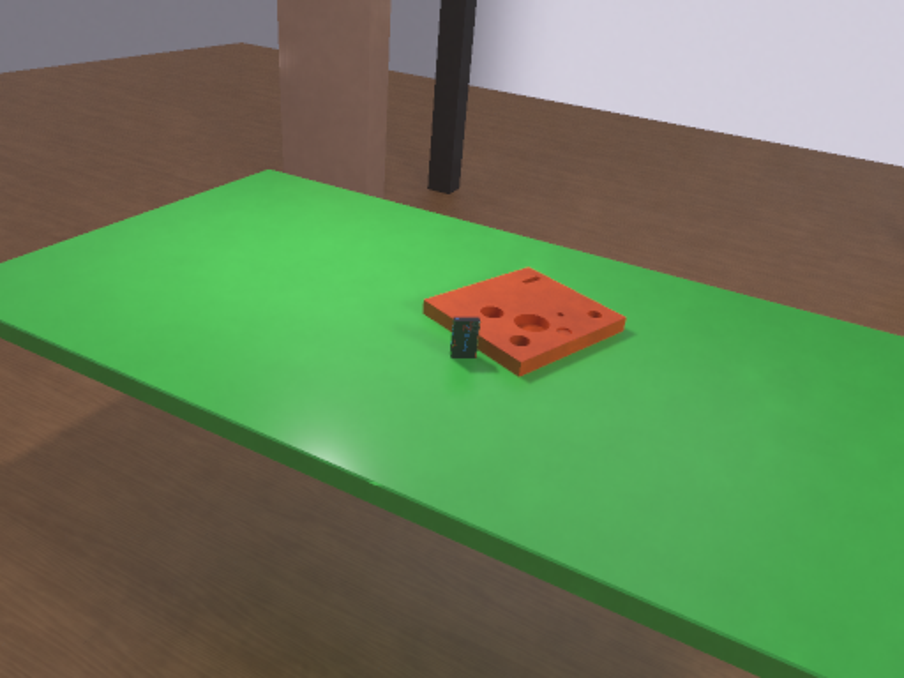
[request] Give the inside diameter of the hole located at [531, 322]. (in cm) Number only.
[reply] 4.7
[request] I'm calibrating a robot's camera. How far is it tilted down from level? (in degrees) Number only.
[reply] 31
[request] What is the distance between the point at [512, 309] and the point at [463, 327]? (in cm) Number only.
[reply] 12.3
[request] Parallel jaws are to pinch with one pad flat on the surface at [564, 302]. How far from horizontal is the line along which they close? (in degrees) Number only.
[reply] 90
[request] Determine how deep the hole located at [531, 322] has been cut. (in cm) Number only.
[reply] 1.5
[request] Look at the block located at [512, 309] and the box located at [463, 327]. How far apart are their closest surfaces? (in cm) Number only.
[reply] 0.9
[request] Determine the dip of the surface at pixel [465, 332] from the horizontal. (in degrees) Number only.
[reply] 90
